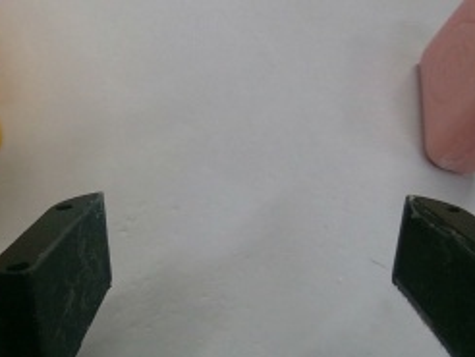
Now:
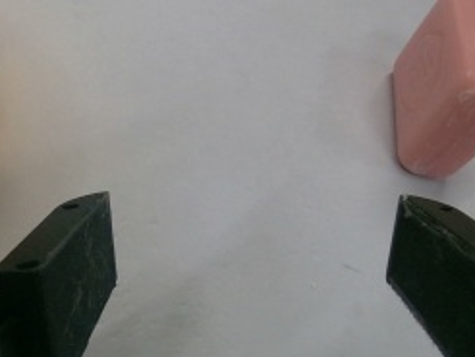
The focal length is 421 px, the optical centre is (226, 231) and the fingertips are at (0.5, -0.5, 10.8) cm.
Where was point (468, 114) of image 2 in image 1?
out of view
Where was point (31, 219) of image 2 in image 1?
[44, 200]
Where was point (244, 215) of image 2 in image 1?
[268, 204]
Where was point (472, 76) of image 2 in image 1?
out of view
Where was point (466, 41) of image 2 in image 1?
out of view
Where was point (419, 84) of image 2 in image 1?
[452, 74]
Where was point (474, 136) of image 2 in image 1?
out of view
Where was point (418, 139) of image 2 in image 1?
[448, 133]
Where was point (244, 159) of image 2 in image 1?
[267, 146]
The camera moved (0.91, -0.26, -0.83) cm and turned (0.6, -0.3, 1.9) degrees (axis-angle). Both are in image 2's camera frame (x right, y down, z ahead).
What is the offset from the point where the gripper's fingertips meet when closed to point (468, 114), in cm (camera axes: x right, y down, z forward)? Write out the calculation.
Same point in image 1: out of view, so can't triangulate
Estimated depth ≈ 16.1 cm
Right of the camera = (x − centre x) × depth / focal length = (468 − 226) × 16.1 / 421 = 9.3 cm
Down from the camera = (y − centre y) × depth / focal length = (114 − 231) × 16.1 / 421 = -4.5 cm
From the fingertips = (right, down, depth) − fingertips = (9.3, -4.5, 16.1) − (0.5, -0.5, 10.8) = (8.8, -4.0, 5.3) cm
Between the fingers? no
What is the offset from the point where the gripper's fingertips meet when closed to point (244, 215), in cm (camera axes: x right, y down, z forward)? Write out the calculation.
Same point in image 1: (268, 204)
Lens distortion: small
Without the rotation = (268, 204) rotated by (-0.6, 0.3, -1.9) degrees = (269, 207)
Shift in x = 269 − 244 = 25 px
Pixels from centre = 269 − 226 = 43 px
Depth = (focal length × move right − pixels from centre × move ahead) / shift = (421 × 0.91 − 43 × (-0.83)) / 25 = (383.11 − (-35.69)) / 25 = 418.8 / 25 = 16.8 cm
Right of the camera = (x − centre x) × depth / focal length = (244 − 226) × 16.8 / 421 = 0.7 cm
Down from the camera = (y − centre y) × depth / focal length = (215 − 231) × 16.8 / 421 = -0.6 cm
From the fingertips = (right, down, depth) − fingertips = (0.7, -0.6, 16.8) − (0.5, -0.5, 10.8) = (0.2, -0.1, 6.0) cm
Between the fingers? no
